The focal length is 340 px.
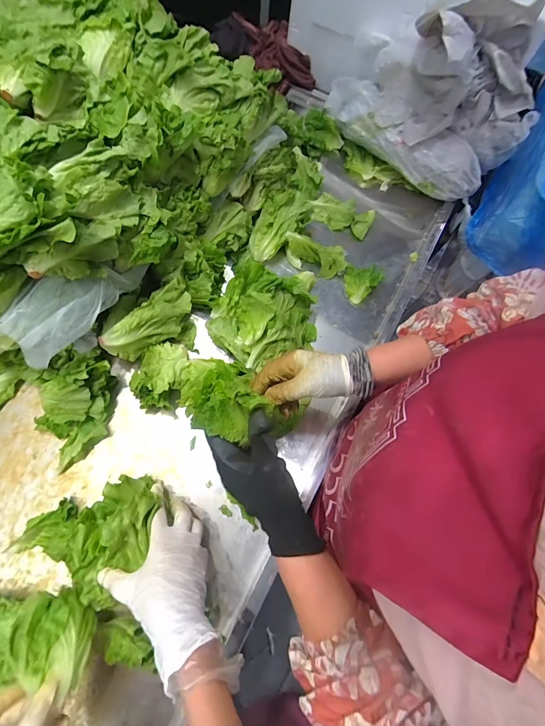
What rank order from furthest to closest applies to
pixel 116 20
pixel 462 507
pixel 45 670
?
pixel 116 20, pixel 45 670, pixel 462 507

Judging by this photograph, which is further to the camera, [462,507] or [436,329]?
[436,329]

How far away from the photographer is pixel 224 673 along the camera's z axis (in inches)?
12.29

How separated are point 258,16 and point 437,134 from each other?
485 millimetres

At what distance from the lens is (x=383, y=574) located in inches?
8.44

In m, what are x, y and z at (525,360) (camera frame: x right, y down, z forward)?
(0.168, -0.004, 0.240)

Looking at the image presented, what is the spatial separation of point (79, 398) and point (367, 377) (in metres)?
0.376

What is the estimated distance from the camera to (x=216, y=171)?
47.9 centimetres

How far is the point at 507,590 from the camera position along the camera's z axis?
0.186 metres

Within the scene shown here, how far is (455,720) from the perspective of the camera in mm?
202

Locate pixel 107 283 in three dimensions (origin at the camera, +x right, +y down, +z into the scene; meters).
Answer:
(-0.219, -0.107, 0.435)

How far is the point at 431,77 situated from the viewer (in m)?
0.534

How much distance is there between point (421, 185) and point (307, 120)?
0.281m

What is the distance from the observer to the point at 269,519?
14.55 inches

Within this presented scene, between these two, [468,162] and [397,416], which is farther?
[468,162]

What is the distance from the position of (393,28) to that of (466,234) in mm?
392

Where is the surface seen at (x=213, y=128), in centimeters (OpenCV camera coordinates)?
(-8.3, -33.3, 45.1)

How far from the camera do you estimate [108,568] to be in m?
0.390

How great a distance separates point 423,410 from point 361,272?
15.71 inches

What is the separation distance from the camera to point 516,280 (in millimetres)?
373

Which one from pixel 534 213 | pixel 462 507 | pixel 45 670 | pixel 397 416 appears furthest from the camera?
pixel 534 213

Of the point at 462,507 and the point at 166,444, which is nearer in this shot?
the point at 462,507

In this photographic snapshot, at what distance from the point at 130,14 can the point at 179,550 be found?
0.661 m
